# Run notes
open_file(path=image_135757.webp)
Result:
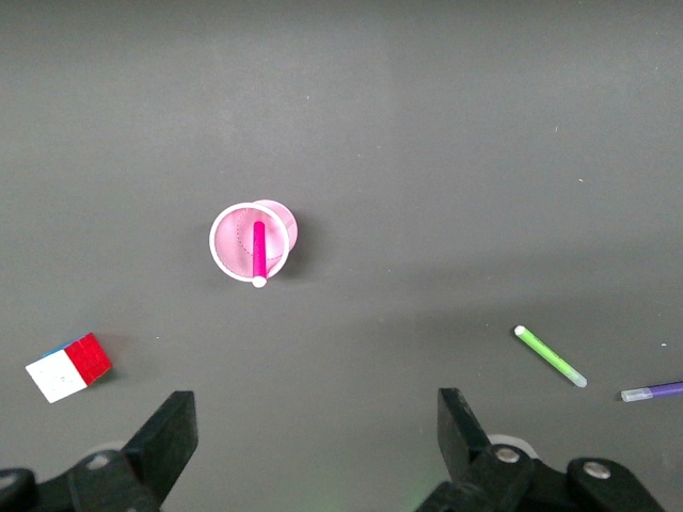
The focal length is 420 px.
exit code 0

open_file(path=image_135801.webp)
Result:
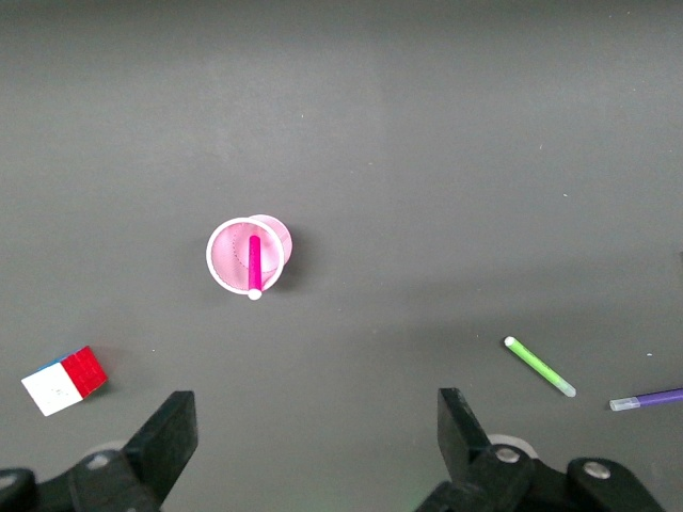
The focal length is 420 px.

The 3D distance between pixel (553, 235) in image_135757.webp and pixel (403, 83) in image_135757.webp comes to 28 centimetres.
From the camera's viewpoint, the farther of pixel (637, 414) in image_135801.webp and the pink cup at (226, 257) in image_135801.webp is pixel (637, 414) in image_135801.webp.
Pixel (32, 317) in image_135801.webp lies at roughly 59 centimetres from the camera.
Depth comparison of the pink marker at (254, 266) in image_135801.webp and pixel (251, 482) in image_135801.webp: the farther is pixel (251, 482) in image_135801.webp.
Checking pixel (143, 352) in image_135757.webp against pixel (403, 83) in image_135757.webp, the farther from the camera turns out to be pixel (143, 352) in image_135757.webp.
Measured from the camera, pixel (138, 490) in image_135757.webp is 9 centimetres away.
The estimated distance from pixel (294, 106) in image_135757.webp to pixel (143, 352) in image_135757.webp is 41 centimetres.
